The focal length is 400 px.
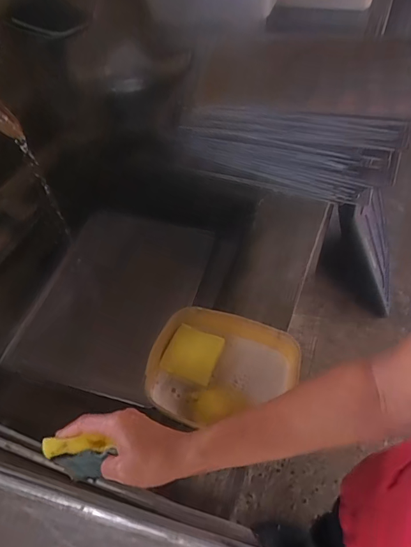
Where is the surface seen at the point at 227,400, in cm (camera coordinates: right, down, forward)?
(3.1, 18.0, 57.1)

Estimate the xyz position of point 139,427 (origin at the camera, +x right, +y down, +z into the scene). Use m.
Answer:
(-0.063, 0.147, 0.384)

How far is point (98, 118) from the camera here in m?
1.000

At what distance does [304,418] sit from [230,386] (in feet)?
0.699

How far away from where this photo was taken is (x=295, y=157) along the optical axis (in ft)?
2.807

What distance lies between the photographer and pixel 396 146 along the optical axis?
2.602 ft

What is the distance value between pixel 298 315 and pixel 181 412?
1.063m

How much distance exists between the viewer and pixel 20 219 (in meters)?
0.868

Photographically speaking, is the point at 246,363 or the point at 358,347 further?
the point at 358,347

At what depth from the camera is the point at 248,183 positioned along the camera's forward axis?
0.930m

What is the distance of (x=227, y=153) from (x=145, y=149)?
246 mm

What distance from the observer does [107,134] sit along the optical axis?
3.376 feet

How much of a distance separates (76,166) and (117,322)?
45.9 centimetres

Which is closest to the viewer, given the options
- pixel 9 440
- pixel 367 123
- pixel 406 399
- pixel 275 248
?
pixel 406 399

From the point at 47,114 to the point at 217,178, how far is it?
0.463 metres

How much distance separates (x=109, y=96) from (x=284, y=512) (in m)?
1.224

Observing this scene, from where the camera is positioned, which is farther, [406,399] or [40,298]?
[40,298]

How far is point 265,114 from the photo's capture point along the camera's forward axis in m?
0.790

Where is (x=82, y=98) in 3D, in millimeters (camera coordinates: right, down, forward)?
(-297, -421, 966)

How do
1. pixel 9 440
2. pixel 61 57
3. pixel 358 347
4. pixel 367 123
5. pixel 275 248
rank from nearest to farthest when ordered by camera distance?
pixel 9 440 < pixel 367 123 < pixel 61 57 < pixel 275 248 < pixel 358 347

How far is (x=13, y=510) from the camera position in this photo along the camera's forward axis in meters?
0.457

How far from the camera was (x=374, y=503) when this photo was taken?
0.529m

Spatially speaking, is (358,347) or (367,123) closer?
(367,123)
